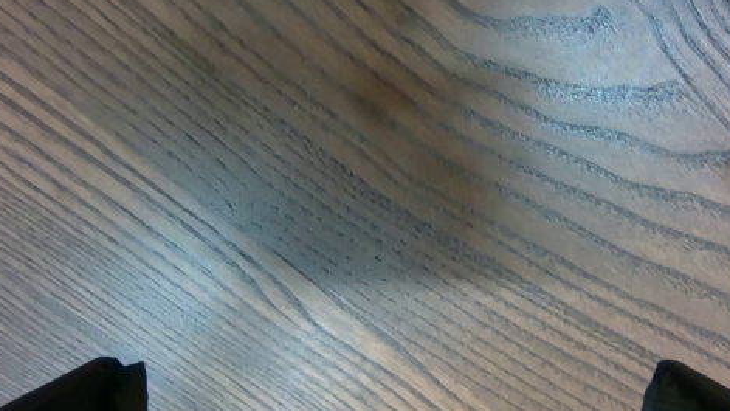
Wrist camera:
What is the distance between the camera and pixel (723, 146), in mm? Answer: Approx. 144 millimetres.
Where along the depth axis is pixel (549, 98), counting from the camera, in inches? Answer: Approx. 5.7 inches.
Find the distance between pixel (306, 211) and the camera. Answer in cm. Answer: Approx. 16.4 centimetres.
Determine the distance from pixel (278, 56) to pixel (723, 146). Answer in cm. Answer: Approx. 13.2 centimetres.
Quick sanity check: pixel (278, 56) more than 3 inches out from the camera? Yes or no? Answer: Yes.
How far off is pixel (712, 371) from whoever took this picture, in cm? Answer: Approx. 17.2 centimetres.
